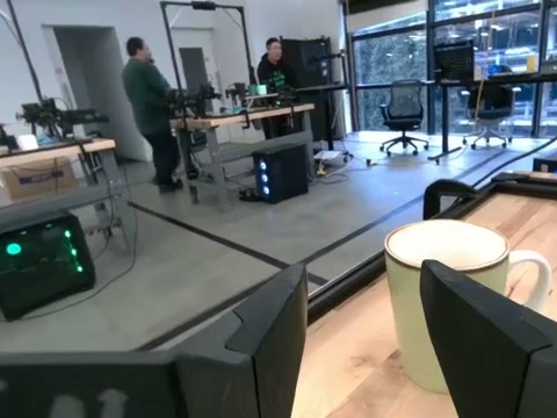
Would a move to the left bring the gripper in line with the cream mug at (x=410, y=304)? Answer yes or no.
No.
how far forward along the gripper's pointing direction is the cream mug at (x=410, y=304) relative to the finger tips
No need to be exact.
15 cm.
